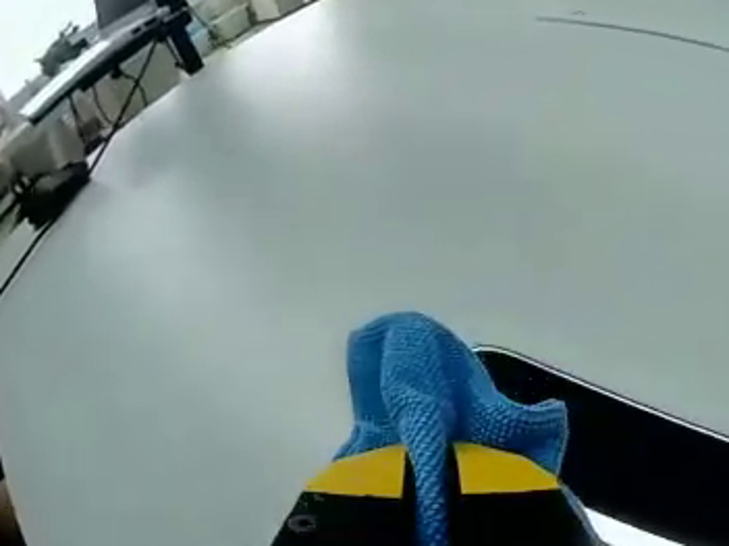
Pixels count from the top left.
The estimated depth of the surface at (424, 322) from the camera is 5 inches.
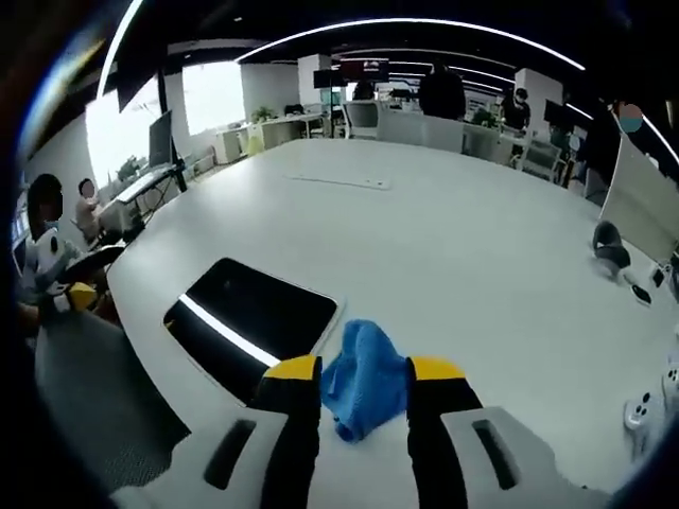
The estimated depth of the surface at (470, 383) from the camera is 7 inches.
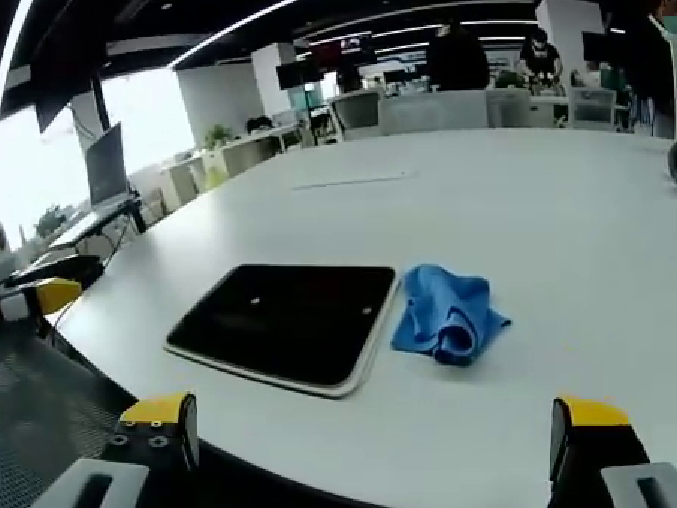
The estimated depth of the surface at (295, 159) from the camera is 46 inches.
